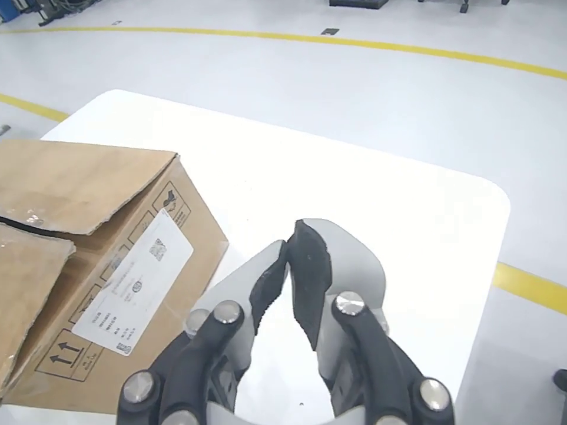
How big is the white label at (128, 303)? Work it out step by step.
Physical size ≈ 12.8 cm
Endpoints: (98, 344), (181, 231)
Size in pixels = √((181 − 98)² + (344 − 231)²) = 140 px
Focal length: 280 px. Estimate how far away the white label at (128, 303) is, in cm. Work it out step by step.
Distance = focal length × physical size ÷ size in pixels = 280 × 12.8 ÷ 140 = 25.6 cm
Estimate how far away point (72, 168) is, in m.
0.296
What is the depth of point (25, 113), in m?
2.199
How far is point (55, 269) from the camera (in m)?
0.213
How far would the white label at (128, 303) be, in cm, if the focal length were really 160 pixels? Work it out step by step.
Distance = focal length × physical size ÷ size in pixels = 160 × 12.8 ÷ 140 = 14.6 cm
